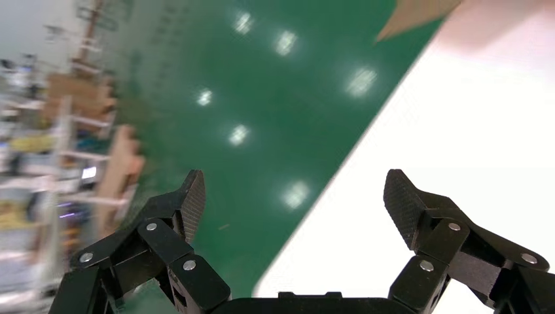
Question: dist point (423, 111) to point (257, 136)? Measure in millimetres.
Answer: 255

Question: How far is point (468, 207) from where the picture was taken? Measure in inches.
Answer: 9

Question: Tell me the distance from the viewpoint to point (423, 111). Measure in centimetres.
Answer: 27

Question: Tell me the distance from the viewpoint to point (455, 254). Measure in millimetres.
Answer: 90

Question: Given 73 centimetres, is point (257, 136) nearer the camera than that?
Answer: Yes

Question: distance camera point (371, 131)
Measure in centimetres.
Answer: 31

